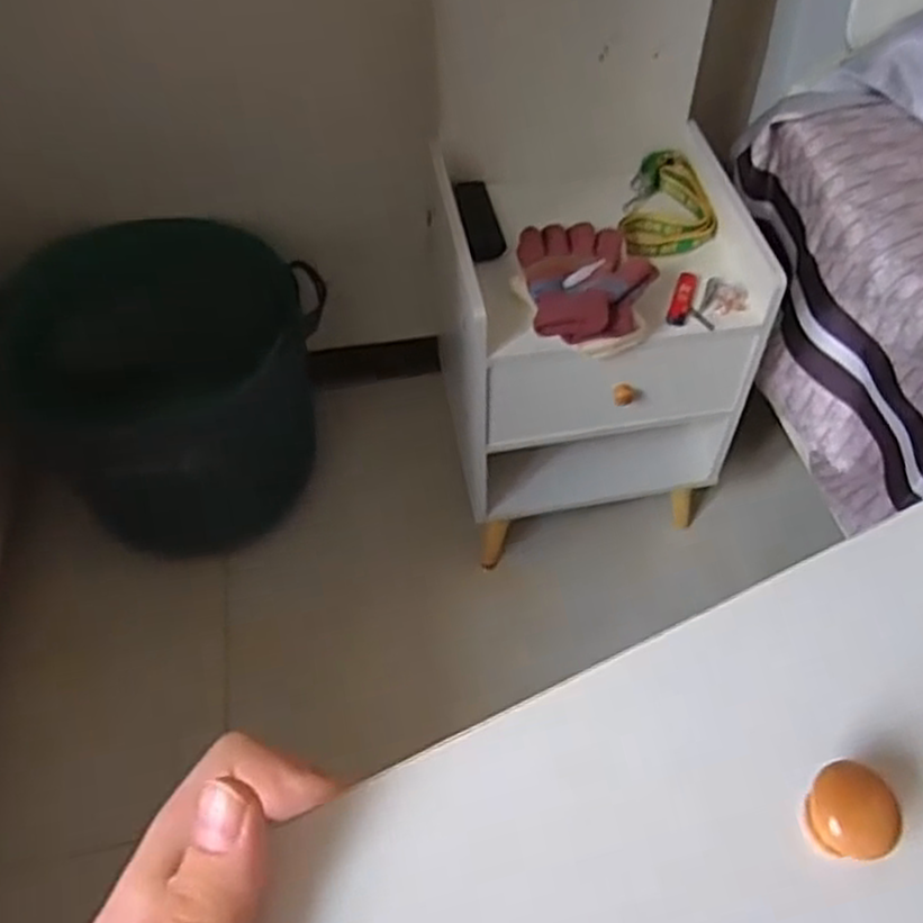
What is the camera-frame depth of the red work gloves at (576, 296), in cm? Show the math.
Opposite edges: (513, 280), (654, 280)
Physical size across the line of sight ≈ 14.4 cm
Apparent size = 654 − 513 = 141 px
Focal length ≈ 860 px
Depth = focal length × physical size ÷ apparent size = 860 × 14.4 ÷ 141 = 87.8 cm
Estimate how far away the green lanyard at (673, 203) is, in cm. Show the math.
Opposite edges: (667, 148), (667, 256)
Physical size across the line of sight ≈ 12.6 cm
Apparent size = 256 − 148 = 108 px
Depth = focal length × physical size ÷ apparent size = 860 × 12.6 ÷ 108 = 100.3 cm
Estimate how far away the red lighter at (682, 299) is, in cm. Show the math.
Opposite edges: (691, 272), (675, 326)
Physical size across the line of sight ≈ 6.1 cm
Apparent size = √((691 − 675)² + (326 − 272)²) = 56 px
Depth = focal length × physical size ÷ apparent size = 860 × 6.1 ÷ 56 = 93.7 cm
